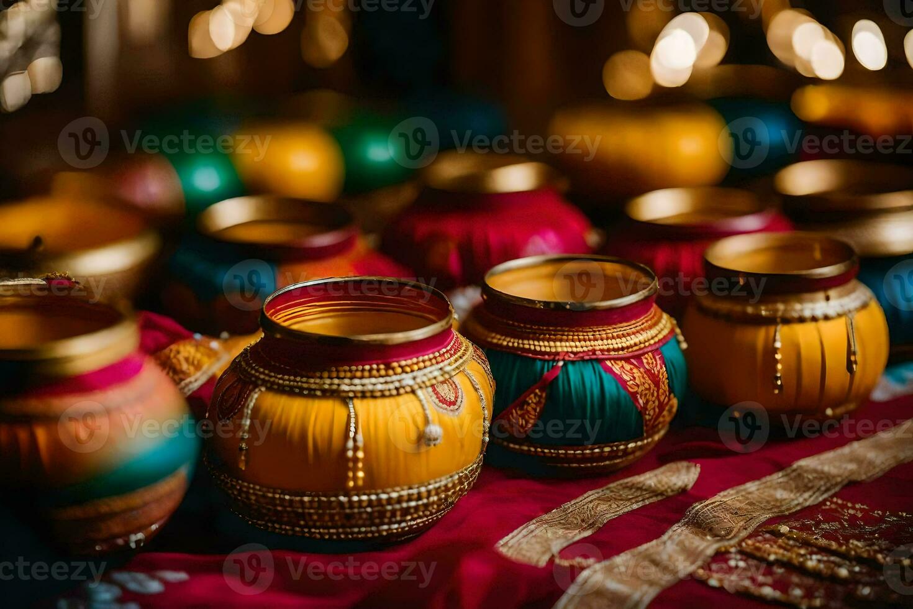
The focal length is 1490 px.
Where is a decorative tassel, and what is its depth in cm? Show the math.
Position in the image: (354, 449)
Endpoints: (349, 397), (356, 486)
Apparent span = √((356 − 349)² + (486 − 397)²) = 89 px
Physical span ≈ 4.3 cm
Depth = focal length × physical span / apparent span = 1490 × 4.3 / 89 = 72.0 cm
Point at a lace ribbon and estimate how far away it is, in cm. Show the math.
Position in the image: (594, 512)
Endpoints: (500, 552), (697, 465)
Apparent span = √((697 − 500)² + (552 − 465)²) = 215 px
Physical span ≈ 11.6 cm
Depth = focal length × physical span / apparent span = 1490 × 11.6 / 215 = 80.4 cm
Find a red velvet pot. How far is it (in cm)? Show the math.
Position in the image: (484, 219)
Endpoints: (384, 239), (575, 208)
Apparent span = √((575 − 384)² + (239 − 208)²) = 193 px
Physical span ≈ 12.7 cm
Depth = focal length × physical span / apparent span = 1490 × 12.7 / 193 = 98.0 cm
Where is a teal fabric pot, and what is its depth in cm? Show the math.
Position in the image: (576, 365)
Endpoints: (545, 258), (607, 469)
Apparent span = √((607 − 545)² + (469 − 258)²) = 220 px
Physical span ≈ 12.3 cm
Depth = focal length × physical span / apparent span = 1490 × 12.3 / 220 = 83.3 cm
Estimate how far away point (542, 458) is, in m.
0.835
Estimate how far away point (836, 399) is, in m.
0.898
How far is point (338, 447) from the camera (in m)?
0.716
